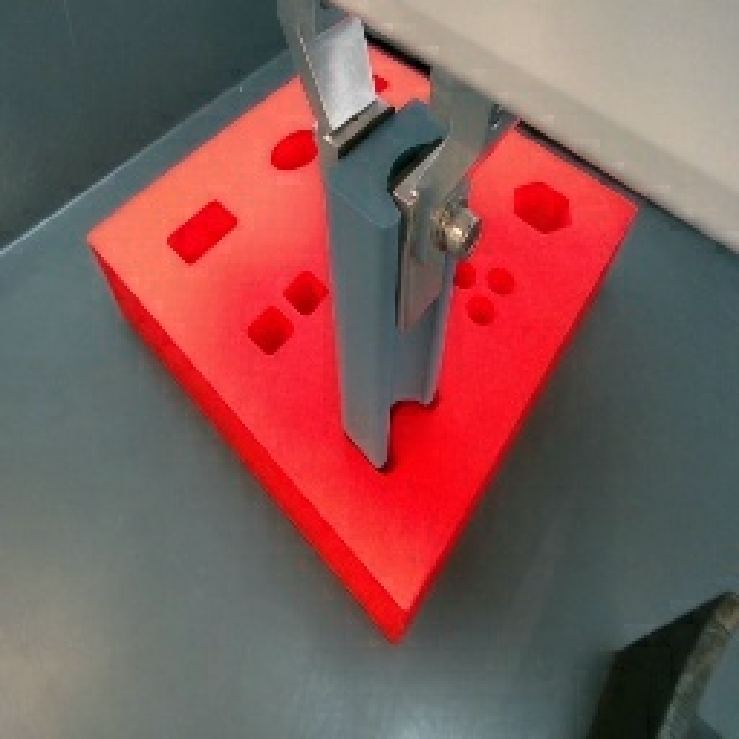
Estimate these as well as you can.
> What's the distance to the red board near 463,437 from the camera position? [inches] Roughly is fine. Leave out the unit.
8
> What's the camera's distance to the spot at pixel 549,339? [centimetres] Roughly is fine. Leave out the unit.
22
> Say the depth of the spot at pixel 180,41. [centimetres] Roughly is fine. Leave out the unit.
36
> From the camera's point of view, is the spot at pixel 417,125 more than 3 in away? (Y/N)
Y
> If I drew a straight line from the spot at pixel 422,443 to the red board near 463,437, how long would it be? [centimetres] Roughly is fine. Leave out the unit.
2
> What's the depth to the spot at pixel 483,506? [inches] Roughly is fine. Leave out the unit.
9
